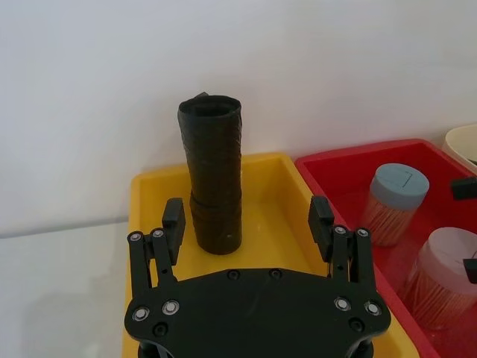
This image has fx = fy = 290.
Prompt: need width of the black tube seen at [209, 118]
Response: 4.5 cm.

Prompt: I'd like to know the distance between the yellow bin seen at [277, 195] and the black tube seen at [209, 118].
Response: 19.3 cm.

